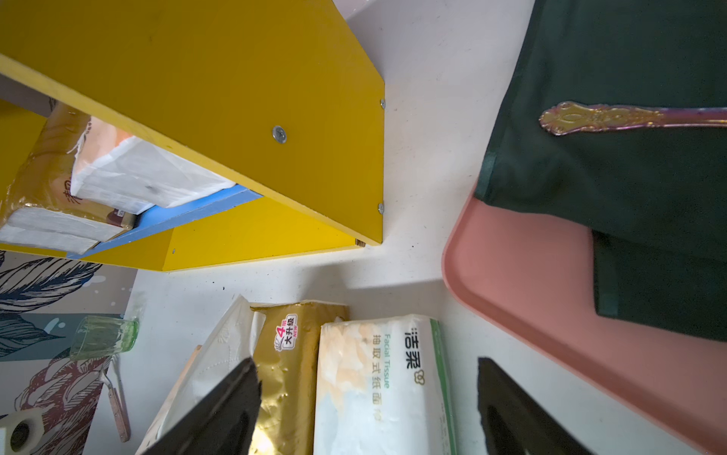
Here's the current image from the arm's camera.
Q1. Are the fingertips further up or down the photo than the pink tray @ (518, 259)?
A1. Down.

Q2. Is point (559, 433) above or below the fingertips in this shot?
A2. Below.

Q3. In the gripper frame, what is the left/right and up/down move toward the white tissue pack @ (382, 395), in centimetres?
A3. 1.1 cm right, then 7.4 cm down.

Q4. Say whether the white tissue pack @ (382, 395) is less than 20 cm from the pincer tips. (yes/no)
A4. Yes.

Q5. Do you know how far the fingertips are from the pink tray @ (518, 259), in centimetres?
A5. About 14.9 cm.

